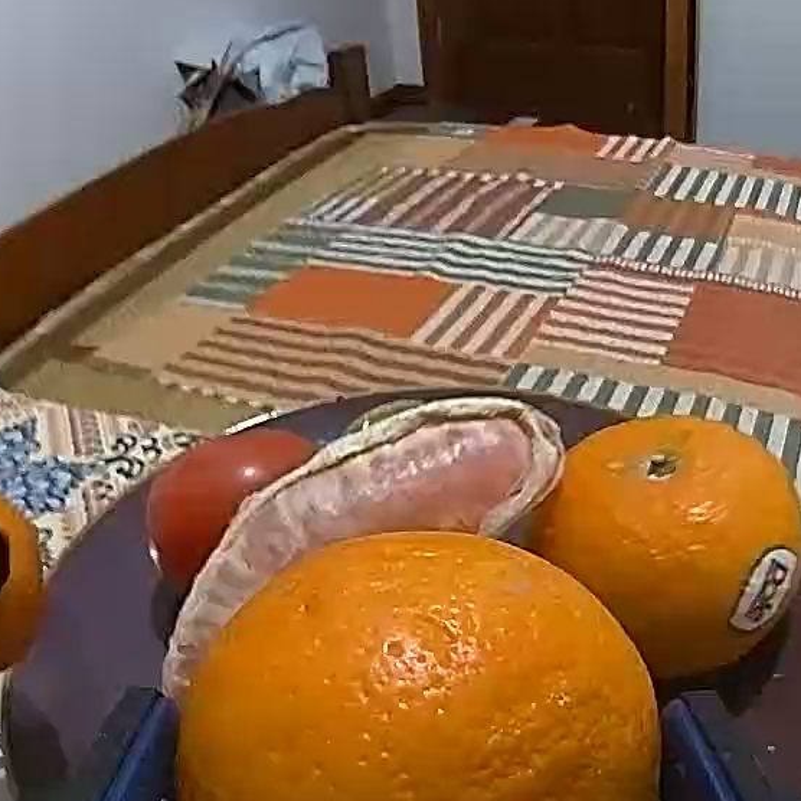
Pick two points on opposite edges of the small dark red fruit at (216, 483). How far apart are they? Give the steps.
Actual span ≈ 4.2 cm
Endpoints: (152, 550), (272, 426)
Apparent span = sqrt((272 - 152)^2 + (550 - 426)^2) = 173 px
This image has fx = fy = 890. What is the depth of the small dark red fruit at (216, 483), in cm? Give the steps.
Distance from the camera = focal length * actual span / apparent span = 890 * 4.2 / 173 = 21.6 cm
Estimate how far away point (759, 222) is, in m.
0.90
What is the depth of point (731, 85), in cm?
177.3
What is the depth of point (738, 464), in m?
0.18
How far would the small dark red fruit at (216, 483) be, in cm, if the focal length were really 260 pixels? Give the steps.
Distance from the camera = focal length * actual span / apparent span = 260 * 4.2 / 173 = 6.3 cm
